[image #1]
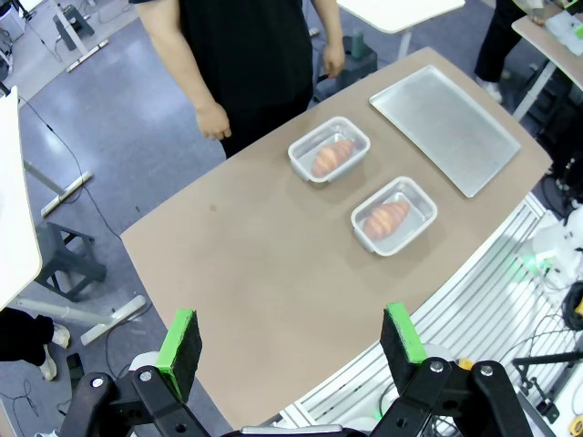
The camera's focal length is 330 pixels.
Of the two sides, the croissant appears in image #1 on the right.
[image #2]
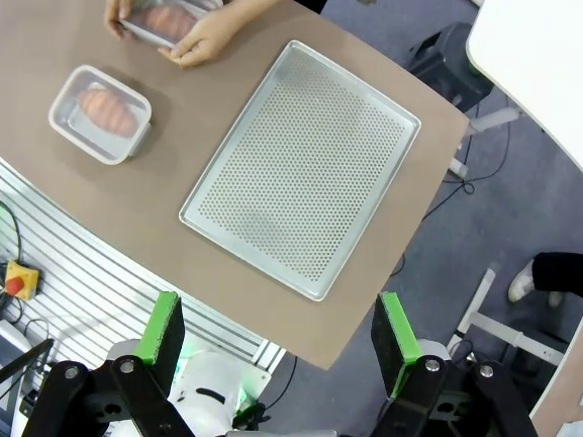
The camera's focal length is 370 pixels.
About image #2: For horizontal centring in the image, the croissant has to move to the right.
